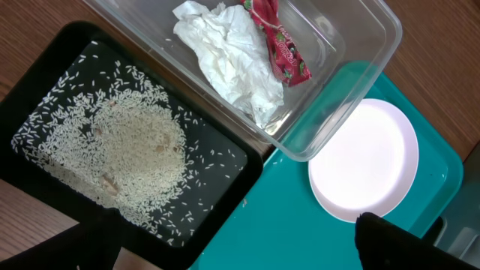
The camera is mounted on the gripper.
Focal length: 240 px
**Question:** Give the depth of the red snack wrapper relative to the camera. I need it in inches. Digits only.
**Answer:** 11.3

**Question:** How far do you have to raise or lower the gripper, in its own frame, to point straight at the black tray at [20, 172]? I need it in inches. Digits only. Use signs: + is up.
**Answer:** -3.6

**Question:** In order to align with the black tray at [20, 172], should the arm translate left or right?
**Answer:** left

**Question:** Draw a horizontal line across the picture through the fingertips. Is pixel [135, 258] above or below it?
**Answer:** below

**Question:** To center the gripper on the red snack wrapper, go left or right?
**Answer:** right

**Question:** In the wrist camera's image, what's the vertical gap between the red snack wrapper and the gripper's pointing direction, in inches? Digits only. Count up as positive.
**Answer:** 0.4

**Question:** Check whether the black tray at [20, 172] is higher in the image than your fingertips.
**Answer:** yes

